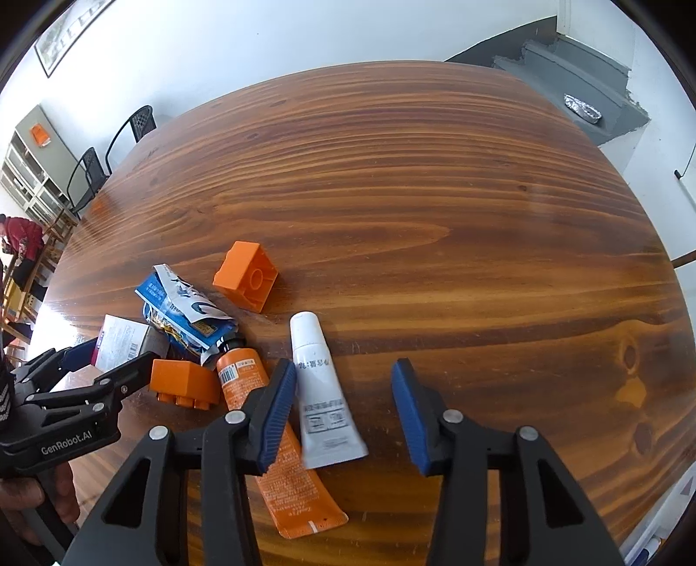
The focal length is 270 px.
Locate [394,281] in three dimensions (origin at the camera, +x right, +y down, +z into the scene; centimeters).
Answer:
(3.0, -0.9, 15.4)

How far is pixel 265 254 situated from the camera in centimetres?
15.1

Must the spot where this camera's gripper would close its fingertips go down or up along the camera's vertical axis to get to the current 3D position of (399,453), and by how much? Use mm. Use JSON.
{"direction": "down", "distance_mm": 38}

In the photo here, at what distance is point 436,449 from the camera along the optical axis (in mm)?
63

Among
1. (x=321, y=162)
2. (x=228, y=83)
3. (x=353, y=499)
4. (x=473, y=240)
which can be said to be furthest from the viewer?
(x=228, y=83)

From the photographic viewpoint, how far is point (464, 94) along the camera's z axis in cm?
27.1

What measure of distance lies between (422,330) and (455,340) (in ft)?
0.063

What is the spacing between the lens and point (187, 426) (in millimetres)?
132

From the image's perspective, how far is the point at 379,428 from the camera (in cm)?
11.9

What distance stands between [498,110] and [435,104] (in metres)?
0.089

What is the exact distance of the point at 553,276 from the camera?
136mm

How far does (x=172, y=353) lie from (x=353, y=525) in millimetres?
155

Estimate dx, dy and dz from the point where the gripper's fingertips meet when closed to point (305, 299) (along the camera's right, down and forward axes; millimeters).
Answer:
(-24, -35, 30)

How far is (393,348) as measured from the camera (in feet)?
0.449

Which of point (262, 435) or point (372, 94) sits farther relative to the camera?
point (372, 94)

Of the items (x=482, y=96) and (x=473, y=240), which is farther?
(x=482, y=96)

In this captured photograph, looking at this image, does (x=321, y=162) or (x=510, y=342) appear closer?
(x=510, y=342)

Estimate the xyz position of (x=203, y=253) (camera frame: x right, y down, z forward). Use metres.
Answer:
(-0.114, -0.036, 0.195)

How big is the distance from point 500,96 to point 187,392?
0.501 m

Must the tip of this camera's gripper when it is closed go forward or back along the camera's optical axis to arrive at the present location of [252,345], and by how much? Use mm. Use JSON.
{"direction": "forward", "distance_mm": 22}

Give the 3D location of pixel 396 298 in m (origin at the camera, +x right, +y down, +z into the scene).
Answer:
(0.030, 0.000, 0.149)

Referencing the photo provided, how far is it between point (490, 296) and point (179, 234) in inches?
10.23

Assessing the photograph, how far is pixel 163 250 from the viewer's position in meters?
0.211

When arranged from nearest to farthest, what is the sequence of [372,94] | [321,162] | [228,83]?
[321,162], [372,94], [228,83]

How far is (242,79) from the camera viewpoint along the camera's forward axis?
1203 mm

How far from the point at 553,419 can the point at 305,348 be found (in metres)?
0.141

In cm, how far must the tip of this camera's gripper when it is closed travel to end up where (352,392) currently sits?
1.2
